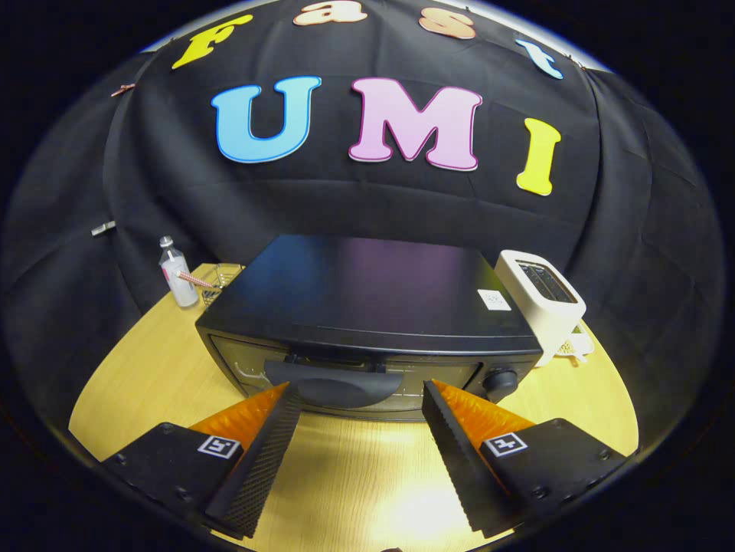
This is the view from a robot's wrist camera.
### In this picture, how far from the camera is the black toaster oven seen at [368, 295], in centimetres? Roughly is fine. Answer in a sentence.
The black toaster oven seen at [368, 295] lies at roughly 24cm from the camera.

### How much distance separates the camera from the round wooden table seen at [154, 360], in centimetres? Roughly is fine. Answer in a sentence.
Seen from the camera, the round wooden table seen at [154, 360] lies at a depth of 32cm.

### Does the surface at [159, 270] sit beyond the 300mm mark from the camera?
Yes

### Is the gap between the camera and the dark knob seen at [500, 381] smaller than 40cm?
Yes

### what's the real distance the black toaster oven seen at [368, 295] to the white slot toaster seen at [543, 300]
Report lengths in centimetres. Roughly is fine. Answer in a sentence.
Taking depth into account, the black toaster oven seen at [368, 295] and the white slot toaster seen at [543, 300] are 26cm apart.

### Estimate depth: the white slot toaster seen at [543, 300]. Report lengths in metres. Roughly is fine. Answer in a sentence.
The distance between the lens and the white slot toaster seen at [543, 300] is 0.30m.

